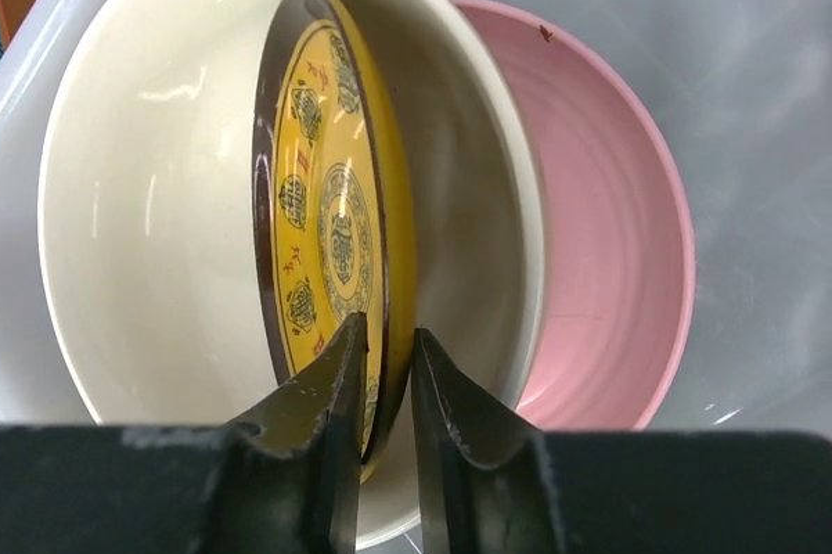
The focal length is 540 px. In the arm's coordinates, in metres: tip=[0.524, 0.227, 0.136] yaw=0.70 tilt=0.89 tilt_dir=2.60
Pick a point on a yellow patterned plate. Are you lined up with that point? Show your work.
Yellow patterned plate: pixel (331, 186)
Spot straight below the gripper: (484, 298)
Gap right in the picture ≈ -0.029 m
Gap up in the picture ≈ 0.045 m
Picture right, in the arm's axes = (cos(yaw), sin(yaw)) = (cos(0.70), sin(0.70)) = (0.765, 0.644)
Picture up, in the arm's axes = (-sin(yaw), cos(yaw)) = (-0.644, 0.765)
Move = gap right * picture right + gap up * picture up = -0.029 * (0.765, 0.644) + 0.045 * (-0.644, 0.765) = (-0.051, 0.016) m
Target = tip + move = (0.524, 0.227) + (-0.051, 0.016) = (0.473, 0.243) m
Distance to move = sqrt((-0.051)^2 + 0.016^2) = 0.053 m
Lined up (within 0.02 m)? 0.053 >= 0.02, so no
